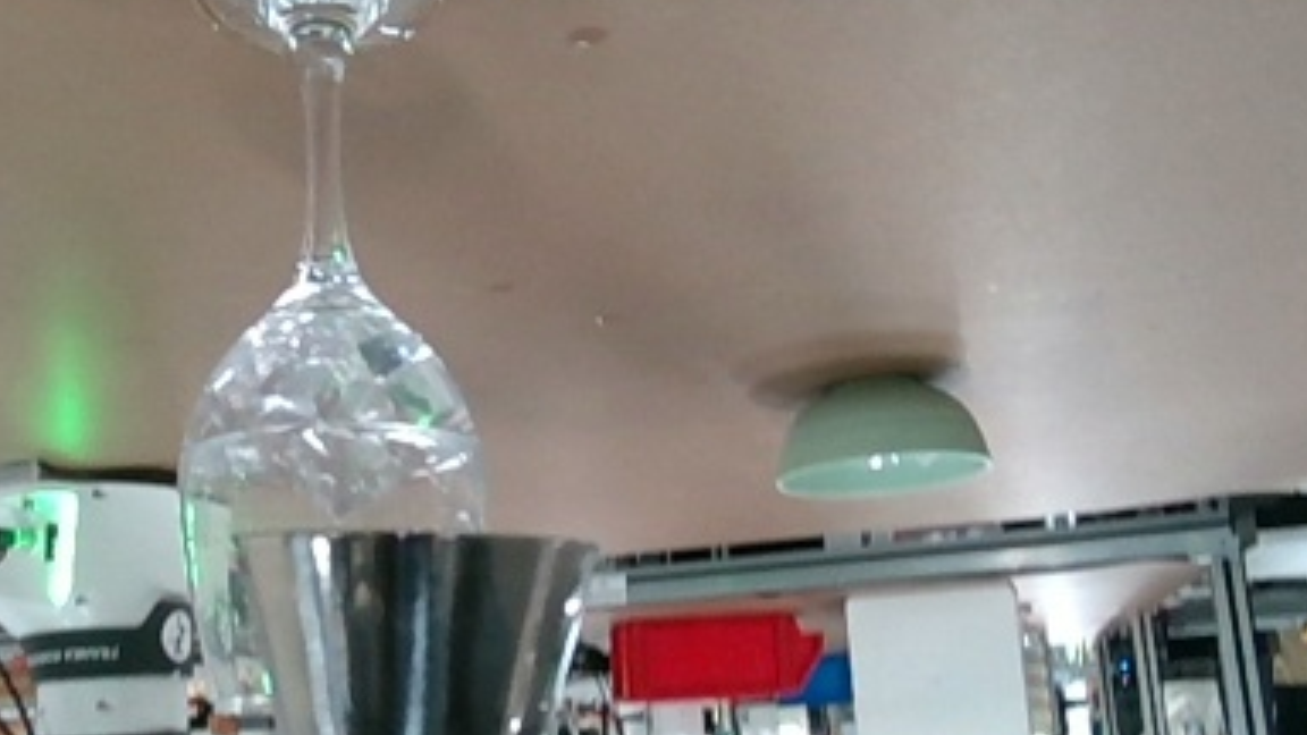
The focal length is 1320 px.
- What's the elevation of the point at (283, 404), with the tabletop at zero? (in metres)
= 0.124
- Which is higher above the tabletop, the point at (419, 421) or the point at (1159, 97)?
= point at (419, 421)
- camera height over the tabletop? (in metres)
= 0.205
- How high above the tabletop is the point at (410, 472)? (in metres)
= 0.141
